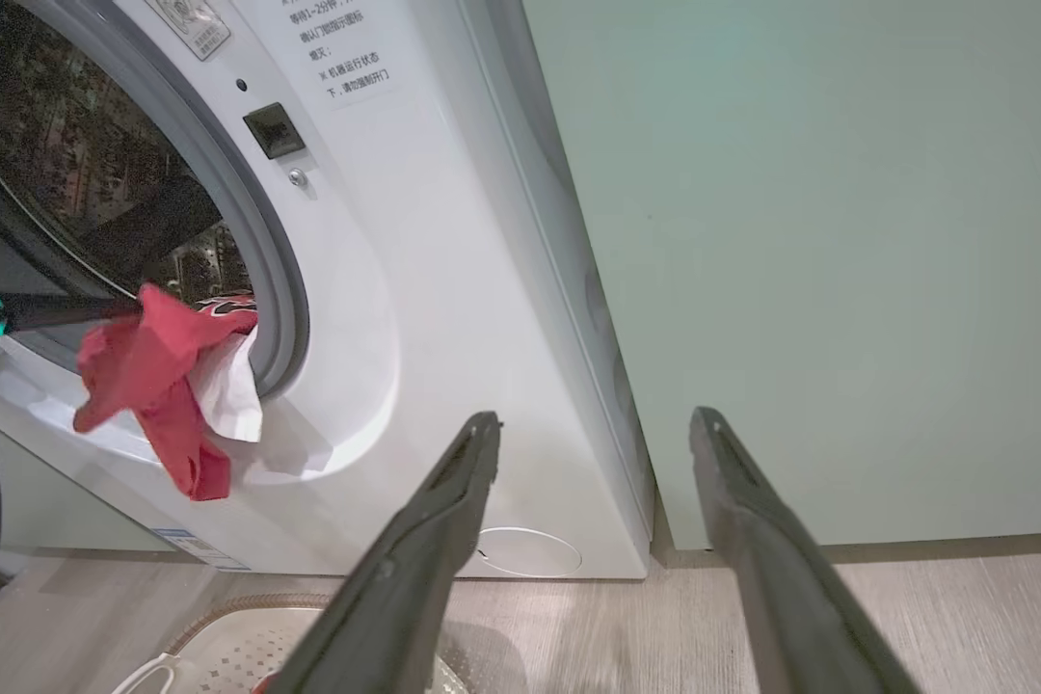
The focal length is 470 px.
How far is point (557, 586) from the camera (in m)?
0.509
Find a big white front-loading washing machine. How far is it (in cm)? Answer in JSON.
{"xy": [348, 114], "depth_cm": 19.4}
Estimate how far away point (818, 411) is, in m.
0.288
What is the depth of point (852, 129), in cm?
18.1
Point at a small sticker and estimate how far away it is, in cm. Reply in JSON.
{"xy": [177, 536], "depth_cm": 55.5}
